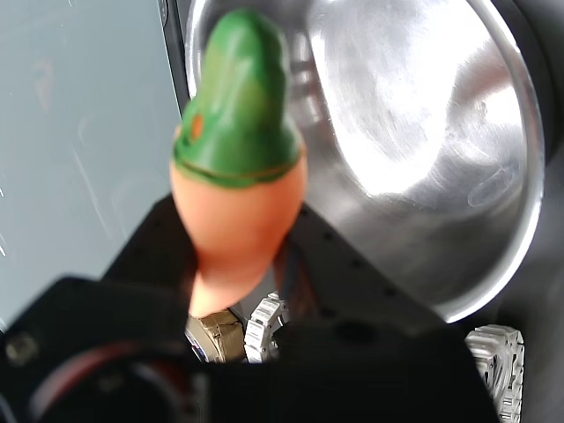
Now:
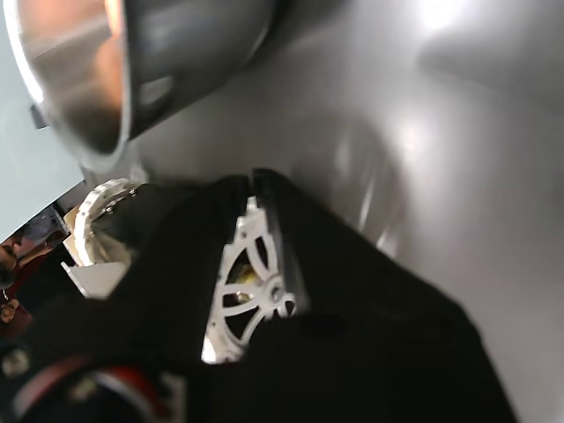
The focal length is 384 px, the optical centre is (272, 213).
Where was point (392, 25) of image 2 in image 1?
out of view
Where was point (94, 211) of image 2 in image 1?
[273, 323]
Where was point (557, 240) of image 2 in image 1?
out of view
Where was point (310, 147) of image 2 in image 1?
[527, 284]
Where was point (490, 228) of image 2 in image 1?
out of view
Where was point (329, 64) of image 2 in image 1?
[562, 224]
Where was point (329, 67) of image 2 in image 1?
[561, 226]
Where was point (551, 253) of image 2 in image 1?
out of view
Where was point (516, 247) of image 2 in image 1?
out of view
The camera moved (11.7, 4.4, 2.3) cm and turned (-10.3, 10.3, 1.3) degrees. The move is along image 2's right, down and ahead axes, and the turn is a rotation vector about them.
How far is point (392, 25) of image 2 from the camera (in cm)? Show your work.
In image 1: out of view, so can't triangulate
Estimated depth ~ 14.3 cm
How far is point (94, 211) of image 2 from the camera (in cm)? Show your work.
In image 1: (273, 323)
Lens distortion: too large to triangulate
Estimated depth ~ 35.5 cm
